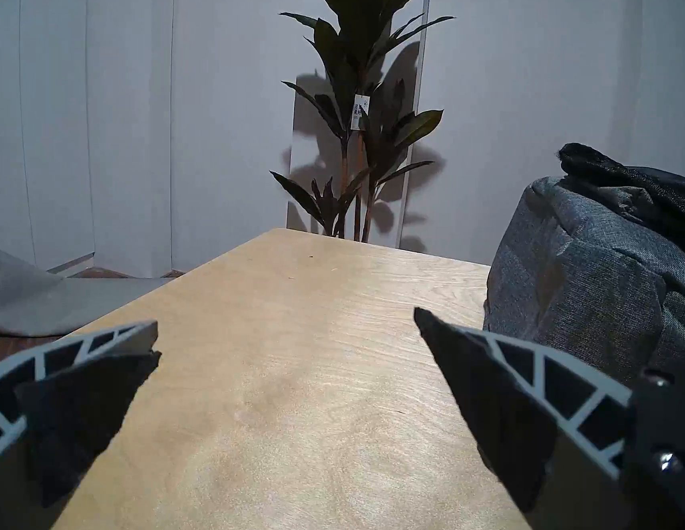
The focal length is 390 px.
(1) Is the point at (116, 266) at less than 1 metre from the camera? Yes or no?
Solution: No.
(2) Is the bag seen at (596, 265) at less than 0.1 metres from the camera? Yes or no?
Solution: No.
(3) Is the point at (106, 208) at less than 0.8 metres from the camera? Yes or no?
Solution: No.
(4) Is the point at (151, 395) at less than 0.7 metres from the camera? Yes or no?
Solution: Yes.
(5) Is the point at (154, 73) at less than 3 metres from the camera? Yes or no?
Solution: Yes.
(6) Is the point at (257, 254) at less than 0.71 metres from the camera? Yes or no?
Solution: Yes.
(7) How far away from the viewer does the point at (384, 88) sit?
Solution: 1.46 metres.
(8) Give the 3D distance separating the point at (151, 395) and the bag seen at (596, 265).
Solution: 0.29 metres.
